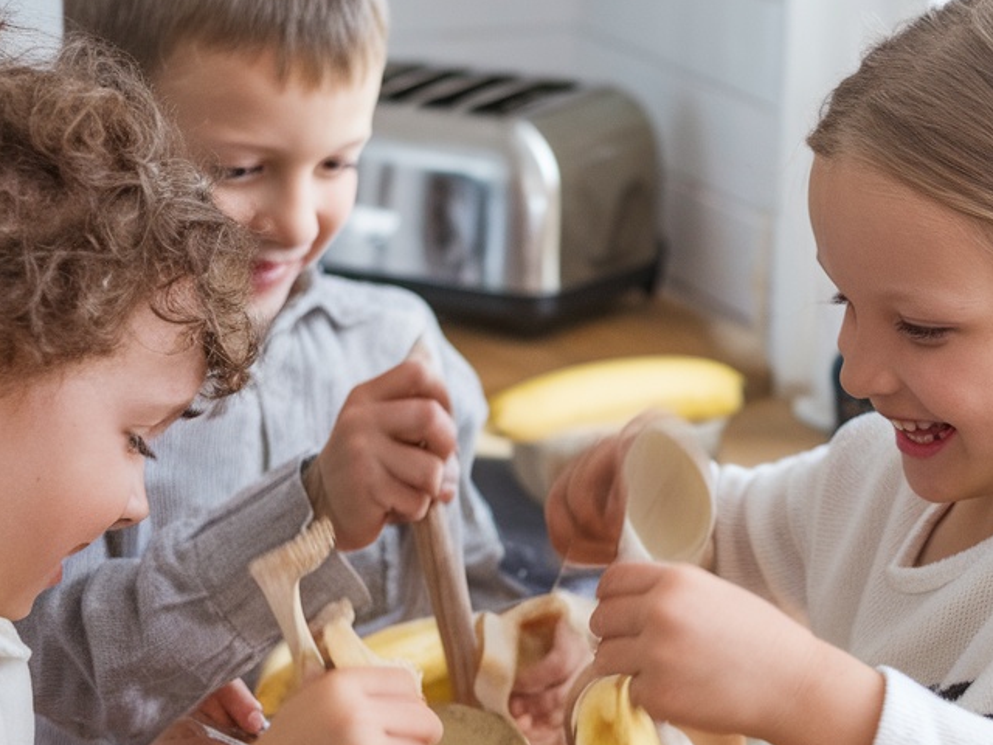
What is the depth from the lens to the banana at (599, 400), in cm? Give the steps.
Edge pixels: (489, 413), (742, 379)
True size across the view ≈ 24.7 cm
Size in pixels = sqrt((742 - 489)^2 + (413 - 379)^2) = 255 px
Focal length ≈ 2220 px
Depth = focal length * true size / size in pixels = 2220 * 24.7 / 255 = 215.0 cm
